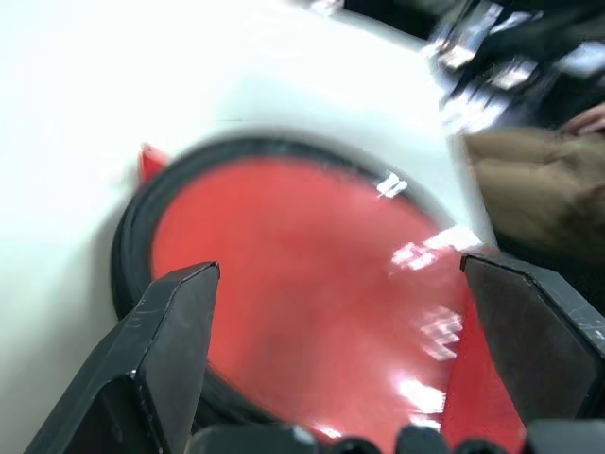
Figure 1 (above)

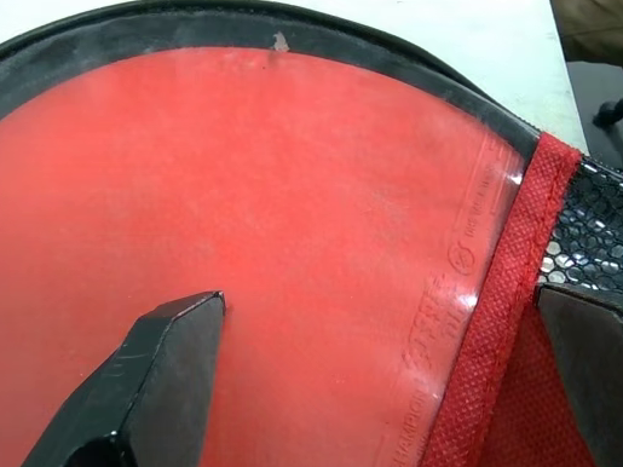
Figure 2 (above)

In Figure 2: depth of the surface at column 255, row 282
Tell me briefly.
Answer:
11.3 centimeters, roughly.
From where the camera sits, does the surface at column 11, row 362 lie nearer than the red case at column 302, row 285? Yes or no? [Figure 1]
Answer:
Yes
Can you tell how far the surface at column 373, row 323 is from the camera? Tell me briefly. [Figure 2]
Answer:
Around 10.7 centimeters.
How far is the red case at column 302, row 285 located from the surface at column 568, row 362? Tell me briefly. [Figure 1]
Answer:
roughly 13.0 centimeters
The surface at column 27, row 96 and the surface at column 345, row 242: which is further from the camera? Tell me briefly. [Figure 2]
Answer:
The surface at column 27, row 96, I'd say.
